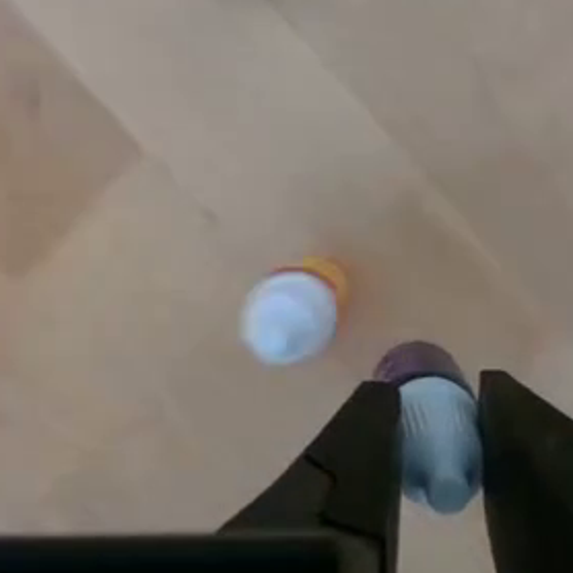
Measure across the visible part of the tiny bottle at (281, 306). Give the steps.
True size ≈ 1.8 cm
Edges: (247, 296), (336, 322)
Apparent size = √((336 − 247)² + (322 − 296)²) = 93 px
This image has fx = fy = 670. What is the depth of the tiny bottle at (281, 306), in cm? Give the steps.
Depth = focal length × true size / apparent size = 670 × 1.8 / 93 = 13.0 cm
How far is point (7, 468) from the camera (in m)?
0.173
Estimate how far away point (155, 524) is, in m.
0.173
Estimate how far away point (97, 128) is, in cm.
16.1
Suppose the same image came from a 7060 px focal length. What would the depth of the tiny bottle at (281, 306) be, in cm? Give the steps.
Depth = focal length × true size / apparent size = 7060 × 1.8 / 93 = 136.6 cm
